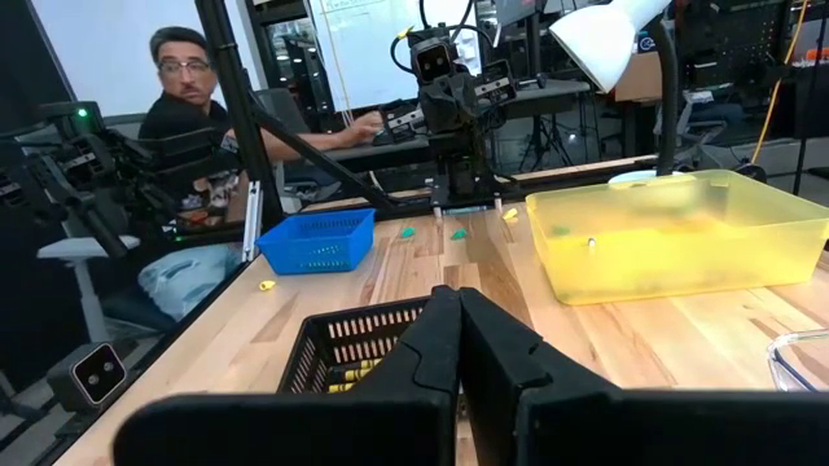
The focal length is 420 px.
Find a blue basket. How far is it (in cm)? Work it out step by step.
Pixel: (317, 244)
Edge pixels: (261, 248), (372, 238)
Size in the image = sqrt((372 - 261)^2 + (248 - 238)^2) = 111 px
Actual size: about 15.7 cm
Depth = focal length * actual size / size in the image = 420 * 15.7 / 111 = 59.4 cm
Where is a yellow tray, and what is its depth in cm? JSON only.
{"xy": [697, 247], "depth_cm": 38.4}
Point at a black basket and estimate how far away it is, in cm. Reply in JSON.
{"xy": [346, 337], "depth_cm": 37.8}
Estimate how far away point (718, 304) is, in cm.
38.6
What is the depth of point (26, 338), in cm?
185.7
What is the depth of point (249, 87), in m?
0.71
